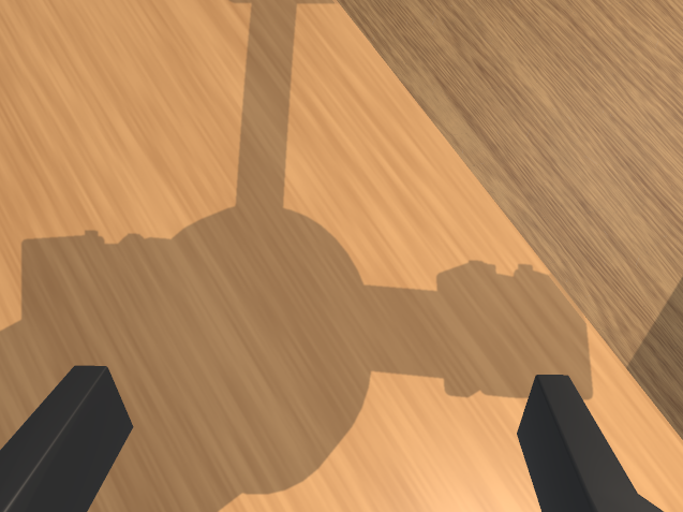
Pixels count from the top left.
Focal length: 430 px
Query: By how much, and which way, is the point at (105, 180) off to the side of the gripper?
a. 93mm right
b. 93mm left
Result: b. 93mm left
Query: Distance from the jaw tips to the point at (105, 180) along the approach axis?
a. 160mm
b. 86mm
c. 47mm
d. 25mm
Result: b. 86mm
Query: Please estimate how far the point at (420, 149) lies ahead of the gripper tips along its pointing axis.
a. 51mm
b. 85mm
Result: b. 85mm
Query: Distance of the point at (394, 455) from the gripper fingertips?
a. 49mm
b. 32mm
c. 13mm
d. 20mm
Result: a. 49mm
